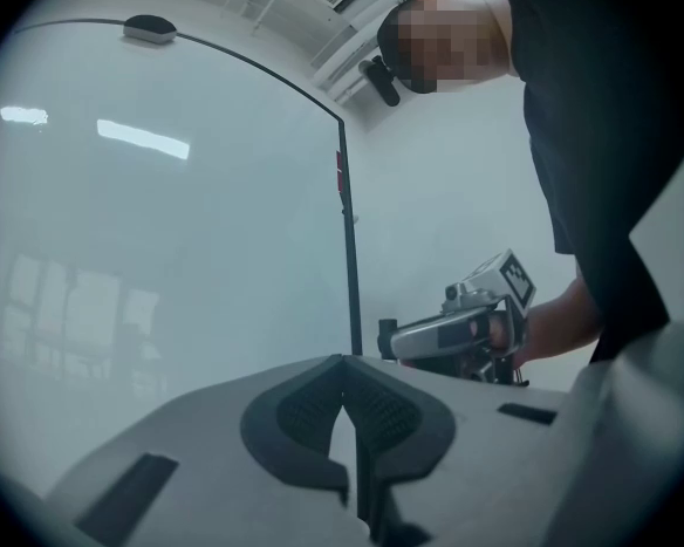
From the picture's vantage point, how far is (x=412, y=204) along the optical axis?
0.837m

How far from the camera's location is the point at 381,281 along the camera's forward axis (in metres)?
0.863

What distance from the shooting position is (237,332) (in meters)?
0.155

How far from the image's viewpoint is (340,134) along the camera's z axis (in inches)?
14.65

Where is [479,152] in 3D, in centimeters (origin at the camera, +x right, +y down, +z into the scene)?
(64.9, -56.3, 60.3)

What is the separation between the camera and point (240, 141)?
19.1 centimetres

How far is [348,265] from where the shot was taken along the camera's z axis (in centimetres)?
27.5

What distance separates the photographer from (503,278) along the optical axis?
0.145 metres

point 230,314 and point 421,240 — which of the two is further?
point 421,240

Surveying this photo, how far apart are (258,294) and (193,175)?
0.155 metres

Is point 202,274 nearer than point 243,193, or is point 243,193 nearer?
point 202,274

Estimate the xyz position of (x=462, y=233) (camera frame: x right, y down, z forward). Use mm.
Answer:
(508, -166, 653)

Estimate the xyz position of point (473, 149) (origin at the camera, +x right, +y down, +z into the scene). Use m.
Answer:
(0.637, -0.594, 0.623)

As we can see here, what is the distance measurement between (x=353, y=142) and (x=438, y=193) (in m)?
0.694

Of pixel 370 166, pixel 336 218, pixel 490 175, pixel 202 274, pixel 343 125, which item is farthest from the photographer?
pixel 370 166

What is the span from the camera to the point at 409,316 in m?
0.759

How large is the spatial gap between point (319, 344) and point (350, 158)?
1082mm

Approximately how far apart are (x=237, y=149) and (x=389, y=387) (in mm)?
294

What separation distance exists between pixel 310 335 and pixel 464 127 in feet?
3.859

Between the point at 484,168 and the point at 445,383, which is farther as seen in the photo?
the point at 484,168

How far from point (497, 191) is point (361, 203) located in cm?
64.9

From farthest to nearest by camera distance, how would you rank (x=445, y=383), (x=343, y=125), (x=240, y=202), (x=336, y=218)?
(x=343, y=125) > (x=336, y=218) > (x=240, y=202) > (x=445, y=383)

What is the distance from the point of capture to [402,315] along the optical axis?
2.566ft
